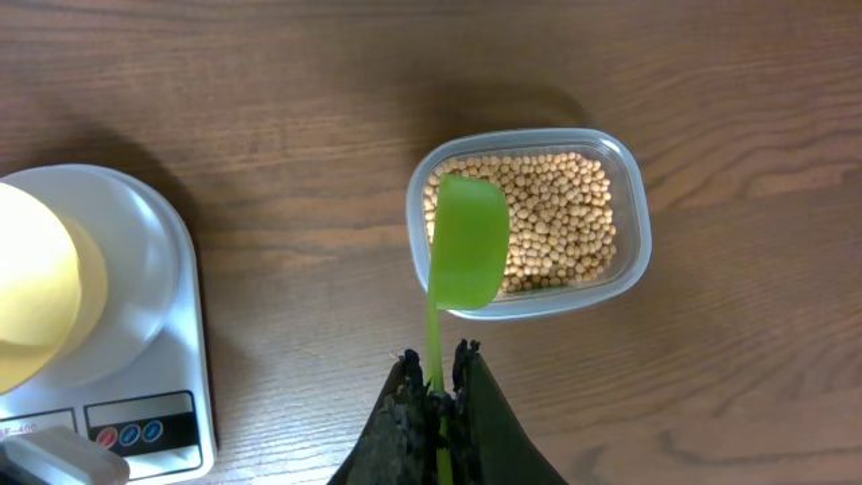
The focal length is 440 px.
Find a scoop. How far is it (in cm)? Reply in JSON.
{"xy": [472, 229], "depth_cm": 12.2}
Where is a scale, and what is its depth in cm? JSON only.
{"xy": [124, 391], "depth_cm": 28.7}
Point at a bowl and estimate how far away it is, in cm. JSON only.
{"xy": [528, 303], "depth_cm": 27.8}
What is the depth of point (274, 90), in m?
0.342
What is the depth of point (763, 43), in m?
0.409
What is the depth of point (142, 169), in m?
0.322
